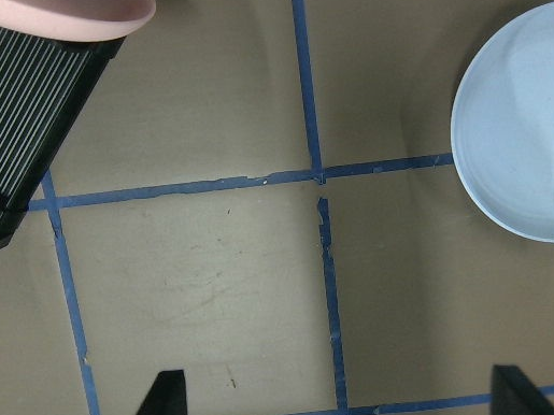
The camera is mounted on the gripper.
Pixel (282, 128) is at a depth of 44 centimetres.
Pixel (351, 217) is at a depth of 45 centimetres.
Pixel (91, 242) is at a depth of 46 centimetres.
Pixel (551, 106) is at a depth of 42 centimetres.
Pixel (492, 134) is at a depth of 43 centimetres.
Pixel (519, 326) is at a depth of 47 centimetres.
